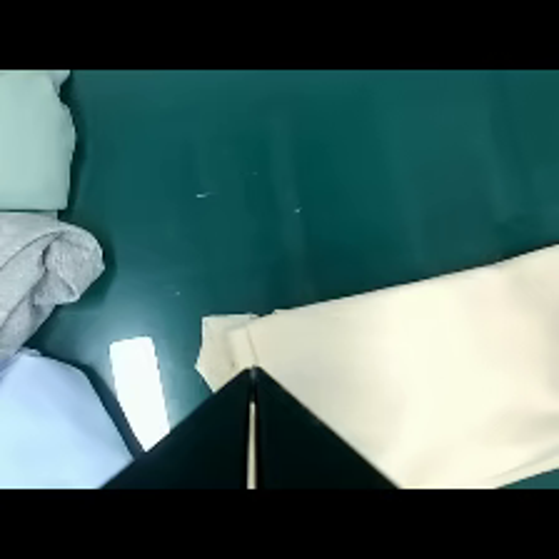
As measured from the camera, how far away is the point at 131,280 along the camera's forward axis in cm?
45.7

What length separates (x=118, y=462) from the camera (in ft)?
1.356

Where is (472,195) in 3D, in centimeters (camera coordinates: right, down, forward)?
(17.1, -7.5, 48.3)

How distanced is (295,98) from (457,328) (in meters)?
0.224

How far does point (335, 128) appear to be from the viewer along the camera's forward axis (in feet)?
1.598

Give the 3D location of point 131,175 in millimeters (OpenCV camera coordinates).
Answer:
(-102, -89, 471)

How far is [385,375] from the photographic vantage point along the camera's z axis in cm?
43.8

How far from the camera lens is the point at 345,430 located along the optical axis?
16.88 inches

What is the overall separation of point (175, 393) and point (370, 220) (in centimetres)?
20.1

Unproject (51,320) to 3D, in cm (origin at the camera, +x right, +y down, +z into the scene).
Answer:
(-15.7, 2.4, 44.9)

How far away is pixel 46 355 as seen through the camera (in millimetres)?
444

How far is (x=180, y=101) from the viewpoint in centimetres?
48.4

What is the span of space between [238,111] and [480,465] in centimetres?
32.8

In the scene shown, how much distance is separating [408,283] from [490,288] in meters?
0.061

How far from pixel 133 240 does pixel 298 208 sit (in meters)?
0.131

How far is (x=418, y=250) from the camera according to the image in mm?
473

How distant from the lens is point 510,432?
0.439m

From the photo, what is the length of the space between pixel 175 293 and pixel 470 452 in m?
0.246
